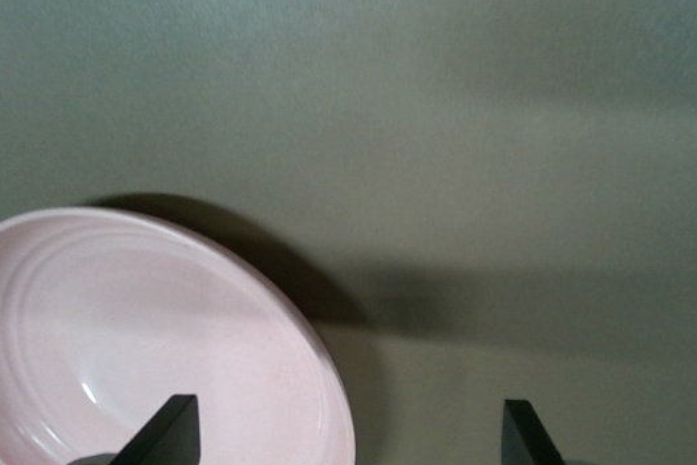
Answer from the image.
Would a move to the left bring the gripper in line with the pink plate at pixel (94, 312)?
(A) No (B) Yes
B
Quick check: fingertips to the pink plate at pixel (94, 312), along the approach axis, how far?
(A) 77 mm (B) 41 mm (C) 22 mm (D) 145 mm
A
